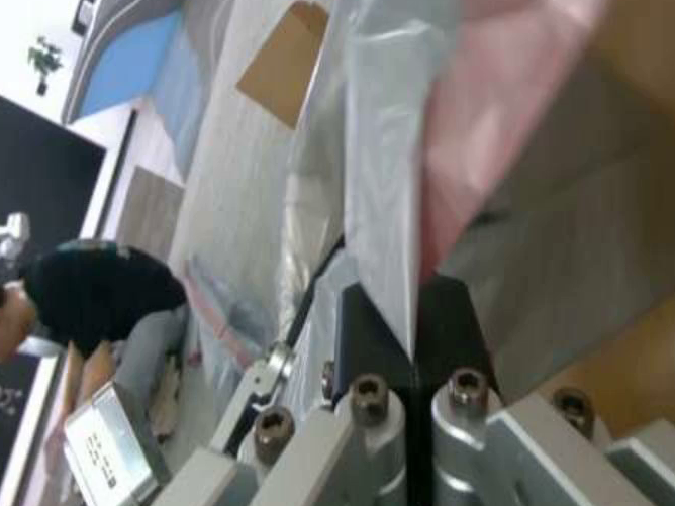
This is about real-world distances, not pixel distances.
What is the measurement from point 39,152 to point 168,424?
13.816 feet

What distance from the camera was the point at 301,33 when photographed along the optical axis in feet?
3.50

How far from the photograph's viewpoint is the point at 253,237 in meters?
1.52

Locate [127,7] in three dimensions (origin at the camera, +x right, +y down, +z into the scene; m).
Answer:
(-2.042, -1.805, 4.825)

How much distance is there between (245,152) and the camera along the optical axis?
1831 mm

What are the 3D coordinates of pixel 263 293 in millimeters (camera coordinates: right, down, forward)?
(-195, 79, 1337)

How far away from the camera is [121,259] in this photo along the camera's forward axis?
1.68 meters

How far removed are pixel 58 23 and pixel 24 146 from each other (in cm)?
95.4

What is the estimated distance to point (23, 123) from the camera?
4.80 meters

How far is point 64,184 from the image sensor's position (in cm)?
498.1

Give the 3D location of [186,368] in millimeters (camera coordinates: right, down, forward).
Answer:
(-479, 274, 1617)

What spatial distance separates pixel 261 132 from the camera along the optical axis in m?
1.73

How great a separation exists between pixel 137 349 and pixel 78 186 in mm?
3991

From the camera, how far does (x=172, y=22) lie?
16.582 feet

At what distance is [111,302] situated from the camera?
1.67 m
